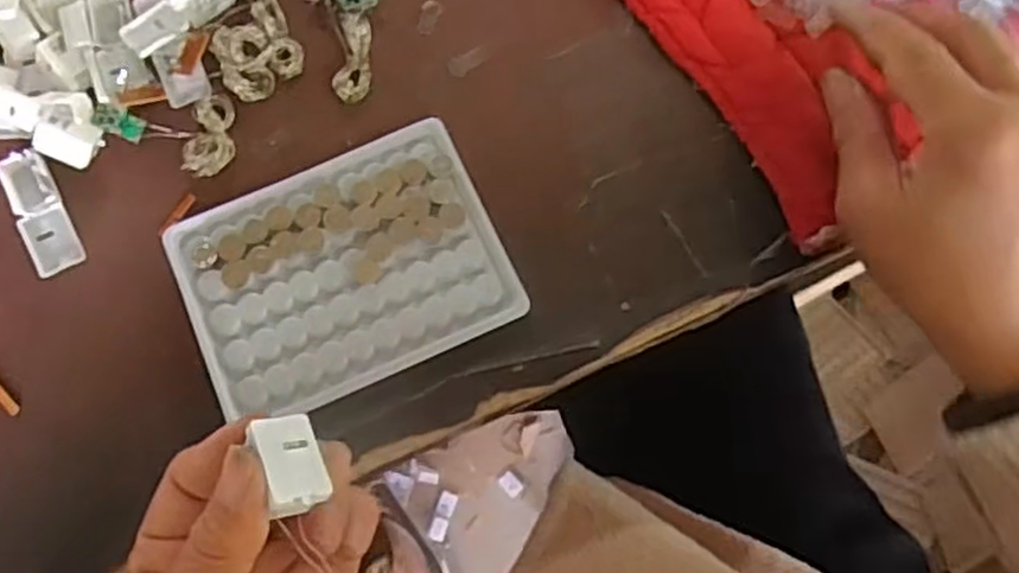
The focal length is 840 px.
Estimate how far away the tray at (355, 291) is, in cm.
35.1
